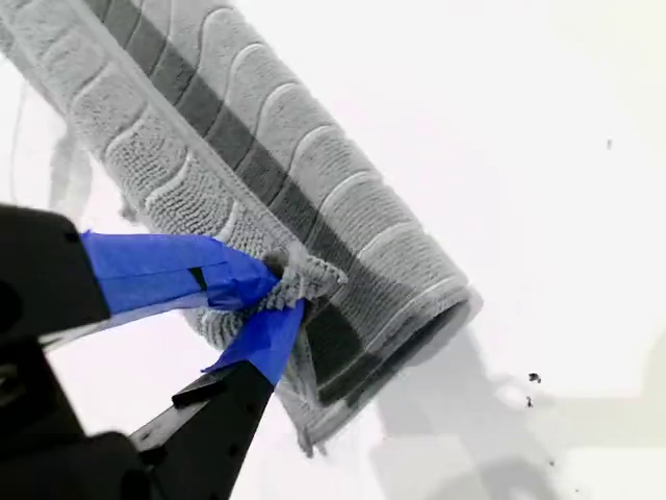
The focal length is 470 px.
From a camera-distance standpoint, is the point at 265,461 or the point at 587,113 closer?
the point at 587,113

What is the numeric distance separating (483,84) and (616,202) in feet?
0.170

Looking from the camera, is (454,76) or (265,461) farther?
(265,461)

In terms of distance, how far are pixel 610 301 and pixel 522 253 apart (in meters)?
0.026

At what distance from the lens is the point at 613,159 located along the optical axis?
12.8cm

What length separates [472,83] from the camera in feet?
0.481

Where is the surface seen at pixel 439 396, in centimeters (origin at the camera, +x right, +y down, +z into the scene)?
(3.5, 5.0, 16.0)

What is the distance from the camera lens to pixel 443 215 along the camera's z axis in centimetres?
15.3

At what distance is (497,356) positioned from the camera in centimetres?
14.8

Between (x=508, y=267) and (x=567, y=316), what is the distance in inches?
0.83

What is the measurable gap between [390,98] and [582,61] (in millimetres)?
58

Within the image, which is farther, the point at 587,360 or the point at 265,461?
the point at 265,461

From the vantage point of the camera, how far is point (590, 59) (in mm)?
130

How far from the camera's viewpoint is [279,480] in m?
0.213

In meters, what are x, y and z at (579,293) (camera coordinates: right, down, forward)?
(0.069, 0.012, 0.134)

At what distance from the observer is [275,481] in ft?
0.704

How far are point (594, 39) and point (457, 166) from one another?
4.9 centimetres

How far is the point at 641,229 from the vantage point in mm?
125

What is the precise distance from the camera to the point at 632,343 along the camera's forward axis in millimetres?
128

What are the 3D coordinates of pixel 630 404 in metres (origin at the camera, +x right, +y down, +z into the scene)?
(0.081, 0.043, 0.130)

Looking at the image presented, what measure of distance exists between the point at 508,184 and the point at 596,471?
0.087m
